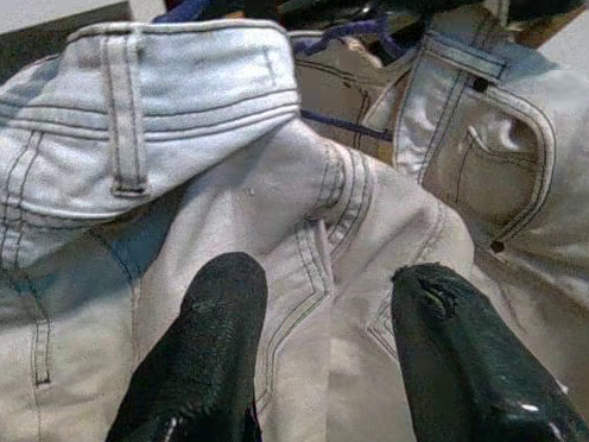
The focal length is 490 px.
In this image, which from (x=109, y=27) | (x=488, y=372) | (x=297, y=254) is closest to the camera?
(x=488, y=372)

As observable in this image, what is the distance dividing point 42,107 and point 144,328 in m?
0.100

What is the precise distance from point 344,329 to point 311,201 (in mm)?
75

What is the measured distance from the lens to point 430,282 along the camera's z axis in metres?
0.084

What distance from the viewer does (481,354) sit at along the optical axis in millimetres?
67

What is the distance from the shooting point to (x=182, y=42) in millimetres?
156

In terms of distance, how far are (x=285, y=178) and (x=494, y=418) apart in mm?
147

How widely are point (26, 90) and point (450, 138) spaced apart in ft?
0.653

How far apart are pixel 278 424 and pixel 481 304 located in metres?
0.166

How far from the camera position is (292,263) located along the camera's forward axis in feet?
0.699

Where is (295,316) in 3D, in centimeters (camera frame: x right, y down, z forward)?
(0.0, 4.3, 21.7)

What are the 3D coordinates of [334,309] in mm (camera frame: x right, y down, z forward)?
(19, 43, 235)

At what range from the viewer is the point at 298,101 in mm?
189

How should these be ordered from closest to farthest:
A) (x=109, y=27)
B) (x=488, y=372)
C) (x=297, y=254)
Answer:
(x=488, y=372) → (x=109, y=27) → (x=297, y=254)

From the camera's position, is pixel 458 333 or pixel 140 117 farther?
pixel 140 117

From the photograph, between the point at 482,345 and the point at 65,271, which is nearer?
the point at 482,345

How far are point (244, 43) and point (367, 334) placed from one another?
0.156m

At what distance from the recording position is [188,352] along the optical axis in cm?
6.6

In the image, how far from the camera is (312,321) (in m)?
0.223

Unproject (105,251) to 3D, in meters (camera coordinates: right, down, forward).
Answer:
(-0.082, 0.013, 0.205)

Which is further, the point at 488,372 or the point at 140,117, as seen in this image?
the point at 140,117

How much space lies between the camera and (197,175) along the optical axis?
7.30 inches

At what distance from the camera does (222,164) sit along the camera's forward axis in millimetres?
184
